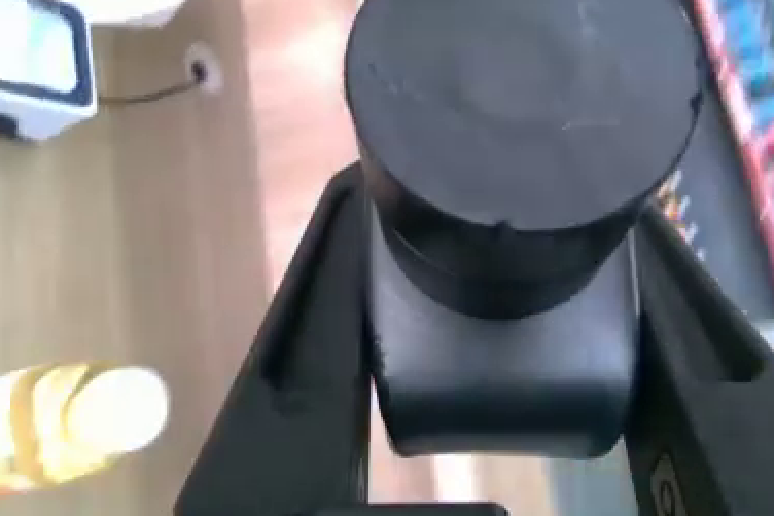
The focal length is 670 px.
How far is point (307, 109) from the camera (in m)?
0.794
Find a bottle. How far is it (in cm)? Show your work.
Position in the image: (21, 432)
Endpoints: (12, 373), (36, 488)
Apparent span = √((36 - 12)² + (488 - 373)²) = 117 px
Real span ≈ 5.9 cm
Distance = focal length × real span / apparent span = 670 × 5.9 / 117 = 33.8 cm
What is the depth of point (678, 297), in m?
0.094
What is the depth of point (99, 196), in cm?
57.9
